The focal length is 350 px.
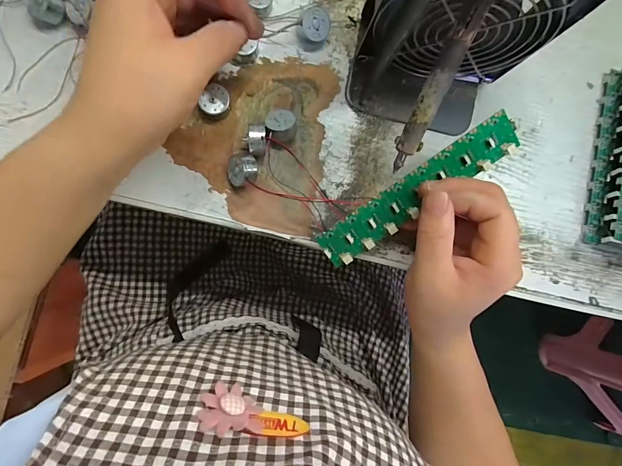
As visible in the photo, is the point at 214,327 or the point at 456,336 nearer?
the point at 456,336

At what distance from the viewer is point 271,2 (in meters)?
0.28

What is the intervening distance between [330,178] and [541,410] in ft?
4.04

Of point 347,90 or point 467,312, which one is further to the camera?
point 347,90

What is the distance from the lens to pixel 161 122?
0.629 feet

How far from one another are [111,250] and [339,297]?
311 millimetres

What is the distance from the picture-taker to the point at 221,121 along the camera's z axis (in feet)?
0.92

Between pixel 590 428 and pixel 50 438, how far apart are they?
1343 millimetres

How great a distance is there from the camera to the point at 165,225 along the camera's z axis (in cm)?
45.6

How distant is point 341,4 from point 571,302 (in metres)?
0.33

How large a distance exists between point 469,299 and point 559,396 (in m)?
1.10

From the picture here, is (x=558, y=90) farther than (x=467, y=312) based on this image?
Yes

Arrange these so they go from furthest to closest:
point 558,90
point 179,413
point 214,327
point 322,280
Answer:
point 322,280
point 214,327
point 558,90
point 179,413

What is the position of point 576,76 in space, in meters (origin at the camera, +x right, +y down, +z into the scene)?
(0.238, -0.140, 0.316)

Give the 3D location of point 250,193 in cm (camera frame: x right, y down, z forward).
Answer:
(-4.8, -3.2, 28.0)

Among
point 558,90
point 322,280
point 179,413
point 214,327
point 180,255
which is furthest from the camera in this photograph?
point 322,280

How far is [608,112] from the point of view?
0.31 m

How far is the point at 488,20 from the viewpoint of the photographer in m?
0.22

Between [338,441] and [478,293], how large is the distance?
0.408ft

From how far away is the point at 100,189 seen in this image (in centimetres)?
20.9

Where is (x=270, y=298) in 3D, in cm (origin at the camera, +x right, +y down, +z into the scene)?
(-5.5, 8.8, 47.8)

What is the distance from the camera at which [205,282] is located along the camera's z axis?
0.48m

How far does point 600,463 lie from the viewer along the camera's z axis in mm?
1082
